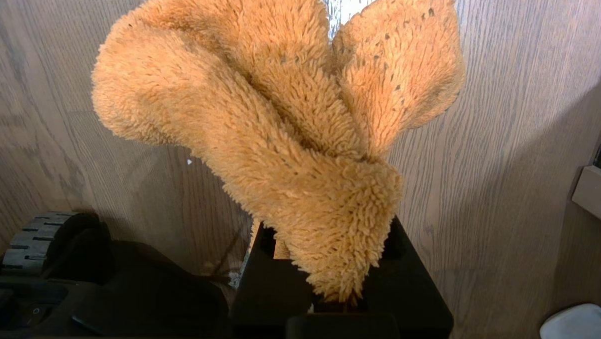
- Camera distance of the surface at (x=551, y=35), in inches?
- Around 16.5 inches
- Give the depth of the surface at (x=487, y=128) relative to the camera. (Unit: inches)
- Around 18.3 inches
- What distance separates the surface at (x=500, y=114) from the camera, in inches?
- Around 18.0 inches
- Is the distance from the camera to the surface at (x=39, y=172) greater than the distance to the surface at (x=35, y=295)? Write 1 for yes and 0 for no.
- 1
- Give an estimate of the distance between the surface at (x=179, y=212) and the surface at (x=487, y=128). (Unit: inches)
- Around 18.8 inches
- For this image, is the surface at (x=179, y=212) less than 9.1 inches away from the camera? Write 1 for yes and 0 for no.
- 0
